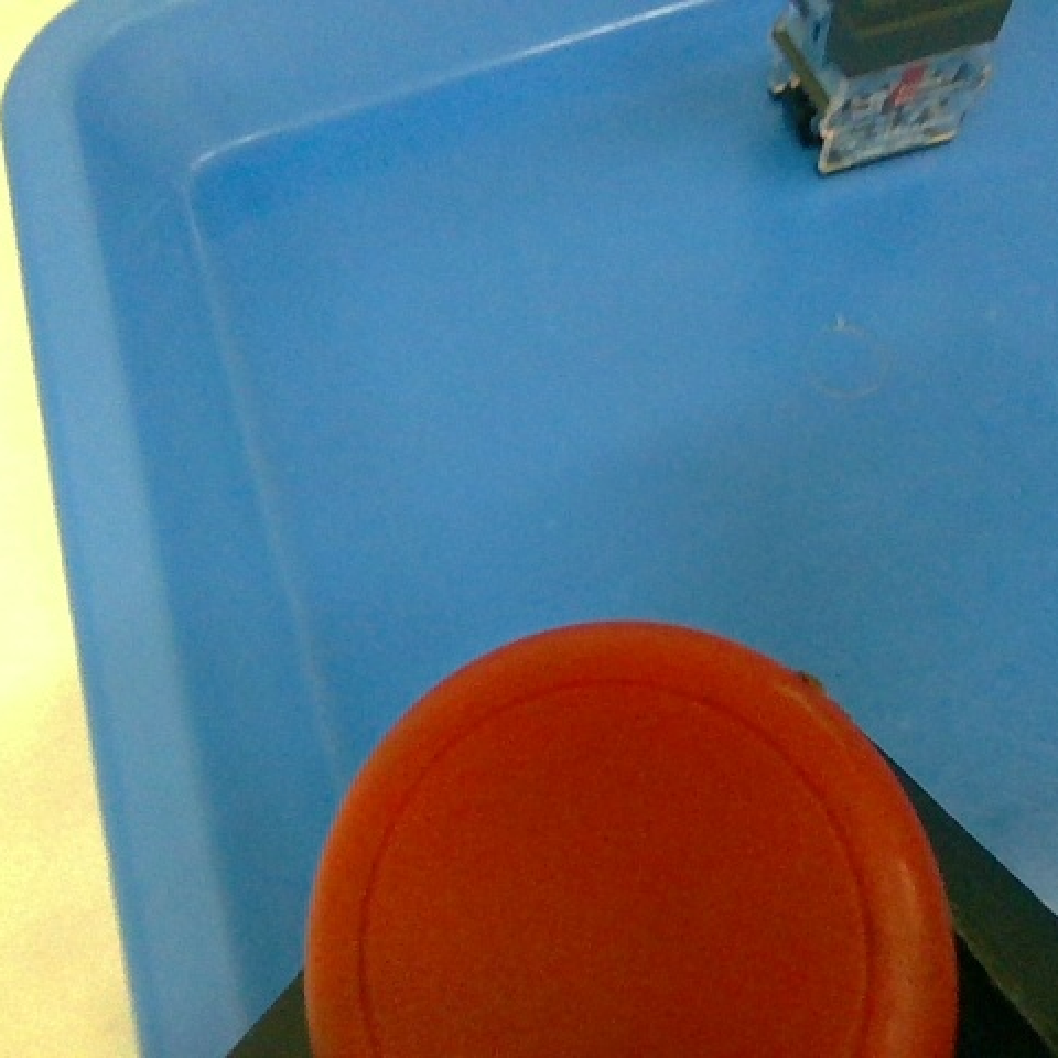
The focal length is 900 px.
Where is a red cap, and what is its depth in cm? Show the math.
Location: (631, 860)
Edges: (329, 839), (926, 839)
Size in pixels = 926 - 329 = 597 px
Real size ≈ 4.3 cm
Distance = focal length · real size / size in pixels = 900 · 4.3 / 597 = 6.5 cm
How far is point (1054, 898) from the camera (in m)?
0.129
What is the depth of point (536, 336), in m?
0.175
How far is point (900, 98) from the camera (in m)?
0.173
